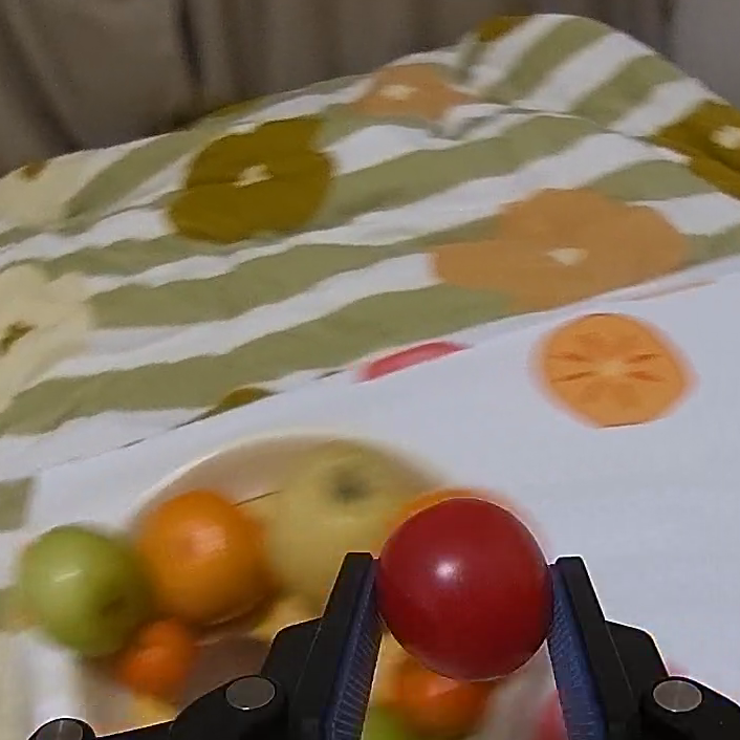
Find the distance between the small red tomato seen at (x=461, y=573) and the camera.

10.7 cm

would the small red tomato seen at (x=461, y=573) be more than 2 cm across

Yes

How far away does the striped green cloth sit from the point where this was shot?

71.4 cm

